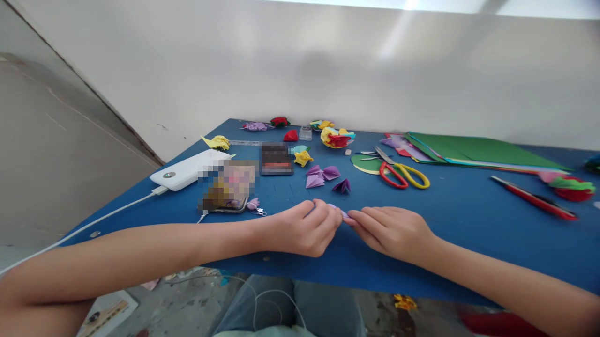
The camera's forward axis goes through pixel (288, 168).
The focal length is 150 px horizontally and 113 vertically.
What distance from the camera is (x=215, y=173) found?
0.32 meters

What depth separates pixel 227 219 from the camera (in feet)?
0.80

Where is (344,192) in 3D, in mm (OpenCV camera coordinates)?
(116, 67, 307)

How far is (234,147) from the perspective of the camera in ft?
1.44

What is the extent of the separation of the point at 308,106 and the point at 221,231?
635 mm

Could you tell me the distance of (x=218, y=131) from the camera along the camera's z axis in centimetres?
52.2

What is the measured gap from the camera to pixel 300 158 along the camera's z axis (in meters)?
0.37

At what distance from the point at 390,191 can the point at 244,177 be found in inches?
12.69

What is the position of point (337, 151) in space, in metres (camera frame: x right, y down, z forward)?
(0.151, -0.069, 0.450)

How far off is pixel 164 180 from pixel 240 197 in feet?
0.49

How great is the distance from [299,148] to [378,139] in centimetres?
34.2

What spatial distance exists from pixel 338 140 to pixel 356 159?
87mm

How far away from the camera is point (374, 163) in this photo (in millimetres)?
404

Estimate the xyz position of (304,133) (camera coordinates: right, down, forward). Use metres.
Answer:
(0.061, -0.166, 0.535)

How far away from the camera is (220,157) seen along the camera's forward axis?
34.5cm

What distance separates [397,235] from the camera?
168 millimetres

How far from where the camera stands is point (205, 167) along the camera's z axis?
1.008 ft

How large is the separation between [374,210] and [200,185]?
30.1cm
